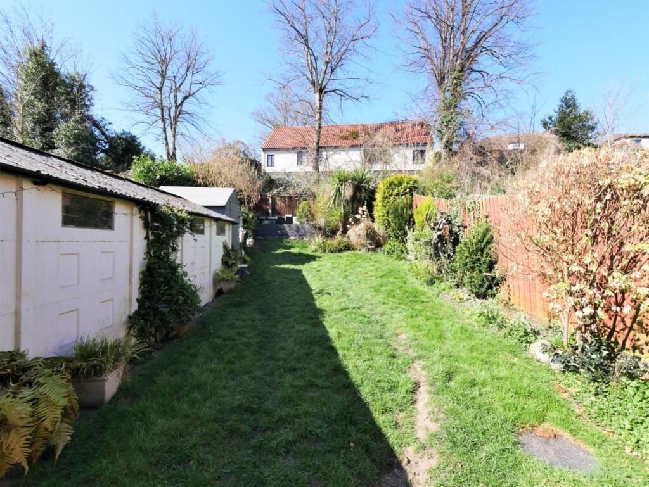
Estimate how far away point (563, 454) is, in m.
1.78
